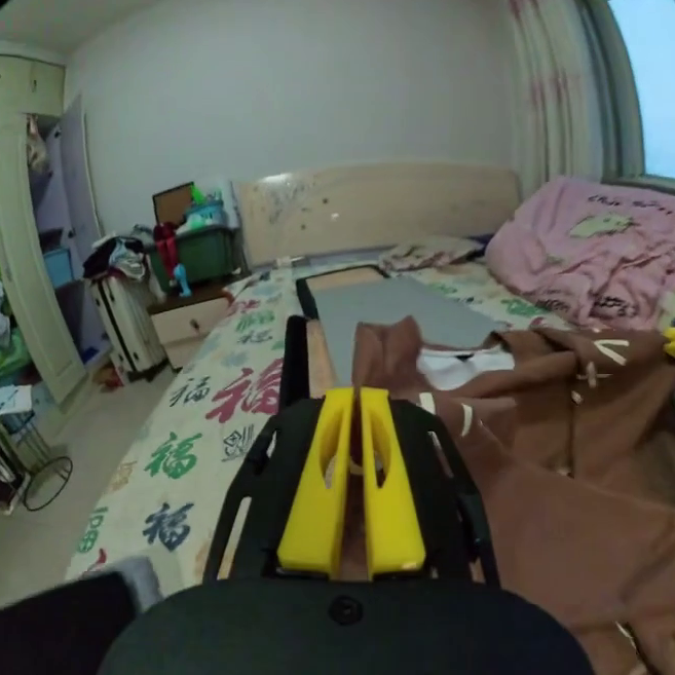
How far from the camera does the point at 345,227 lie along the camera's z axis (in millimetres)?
2460

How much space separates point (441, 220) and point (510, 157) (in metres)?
1.122

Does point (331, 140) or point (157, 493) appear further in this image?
point (331, 140)

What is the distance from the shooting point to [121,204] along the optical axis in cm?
217.8

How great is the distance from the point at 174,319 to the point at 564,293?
225.7 cm

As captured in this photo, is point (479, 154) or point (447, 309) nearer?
point (447, 309)

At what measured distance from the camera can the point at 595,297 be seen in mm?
783

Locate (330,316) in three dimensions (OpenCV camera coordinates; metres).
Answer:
(-0.028, -0.081, 1.129)

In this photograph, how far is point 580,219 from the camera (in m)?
1.051

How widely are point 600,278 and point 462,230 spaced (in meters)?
1.975

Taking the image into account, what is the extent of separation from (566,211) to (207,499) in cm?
186.2

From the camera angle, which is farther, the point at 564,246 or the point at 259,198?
the point at 259,198

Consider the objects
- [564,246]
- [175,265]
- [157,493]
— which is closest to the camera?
[157,493]

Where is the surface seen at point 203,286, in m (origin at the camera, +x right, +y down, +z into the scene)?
(-1.022, -0.417, 2.105)

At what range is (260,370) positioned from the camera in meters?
0.809

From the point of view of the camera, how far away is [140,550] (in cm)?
31.8

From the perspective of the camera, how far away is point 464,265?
70.44 inches

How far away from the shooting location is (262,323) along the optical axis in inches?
47.99

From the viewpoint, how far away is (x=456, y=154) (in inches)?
92.18

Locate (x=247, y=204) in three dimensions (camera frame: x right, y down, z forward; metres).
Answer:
(-0.780, -1.161, 2.344)

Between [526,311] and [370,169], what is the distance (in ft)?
6.483

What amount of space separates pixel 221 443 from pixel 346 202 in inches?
92.46

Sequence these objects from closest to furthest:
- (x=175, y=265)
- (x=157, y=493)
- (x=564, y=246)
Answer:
(x=157, y=493), (x=564, y=246), (x=175, y=265)
